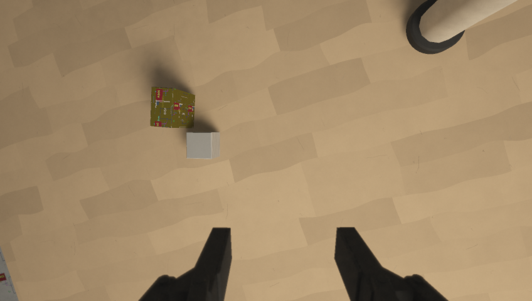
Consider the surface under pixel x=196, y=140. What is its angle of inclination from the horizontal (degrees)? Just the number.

0

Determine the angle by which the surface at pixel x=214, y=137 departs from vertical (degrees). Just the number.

1

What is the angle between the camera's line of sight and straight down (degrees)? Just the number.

9

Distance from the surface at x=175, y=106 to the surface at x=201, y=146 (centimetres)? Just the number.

8.5

